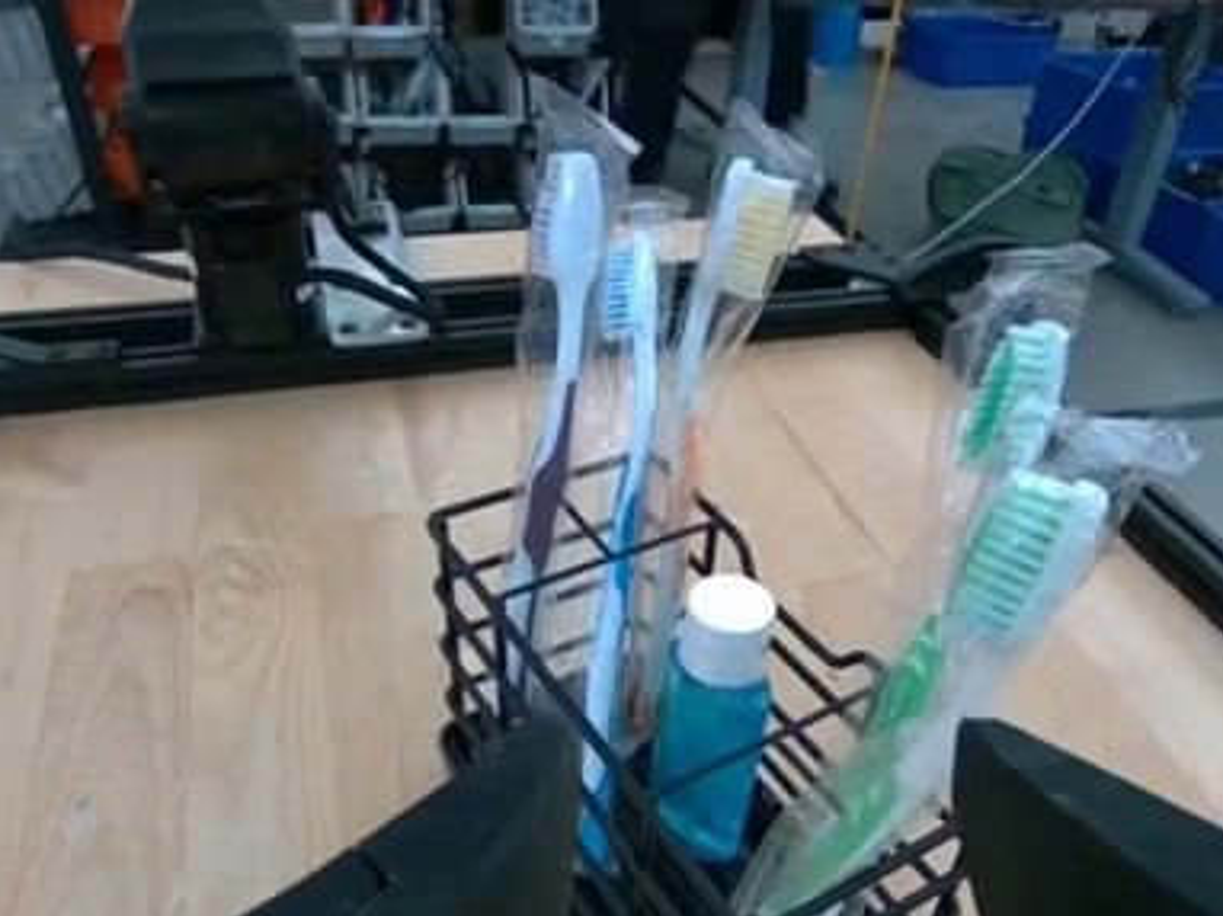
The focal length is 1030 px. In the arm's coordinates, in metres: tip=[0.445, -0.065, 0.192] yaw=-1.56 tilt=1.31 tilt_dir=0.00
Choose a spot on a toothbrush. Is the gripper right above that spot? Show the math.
Toothbrush: at (571, 180)
Where the gripper would land: below the image
Offset right in the image ≈ -0.034 m
Offset up in the image ≈ 0.175 m
Image right, in the arm's axes = (cos(yaw), sin(yaw)) = (cos(-1.56), sin(-1.56)) = (0.011, -1.000)
Image up, in the arm's axes = (-sin(yaw), cos(yaw)) = (1.000, 0.011)
Move = offset right · image right + offset up · image up = -0.034 · (0.011, -1.000) + 0.175 · (1.000, 0.011) = (0.175, 0.036) m
Target = tip + move = (0.445, -0.065) + (0.175, 0.036) = (0.620, -0.029) m
Length of the move = √(0.175² + 0.036²) = 0.179 m
Lined up (within 0.02 m)? 0.179 ≥ 0.02, so no
